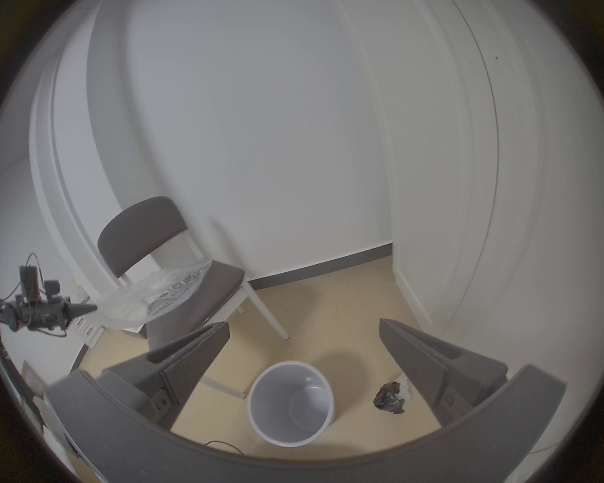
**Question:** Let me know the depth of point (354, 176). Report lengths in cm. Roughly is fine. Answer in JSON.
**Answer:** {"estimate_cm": 71}

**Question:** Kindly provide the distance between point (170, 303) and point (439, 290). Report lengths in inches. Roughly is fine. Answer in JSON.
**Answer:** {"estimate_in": 31}

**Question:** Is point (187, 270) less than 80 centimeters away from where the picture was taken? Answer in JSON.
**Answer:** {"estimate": true}

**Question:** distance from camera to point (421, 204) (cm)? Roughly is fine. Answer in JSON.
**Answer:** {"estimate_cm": 36}

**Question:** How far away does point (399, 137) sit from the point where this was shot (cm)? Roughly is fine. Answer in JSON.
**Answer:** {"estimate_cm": 35}

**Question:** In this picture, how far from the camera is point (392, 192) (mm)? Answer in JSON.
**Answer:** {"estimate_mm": 512}

